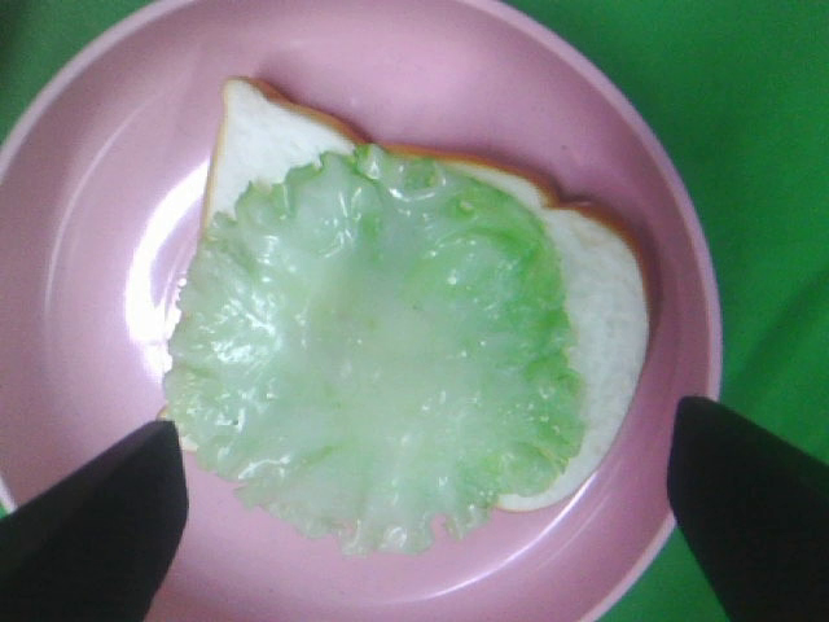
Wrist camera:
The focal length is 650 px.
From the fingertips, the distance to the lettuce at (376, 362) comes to 6.1 centimetres.
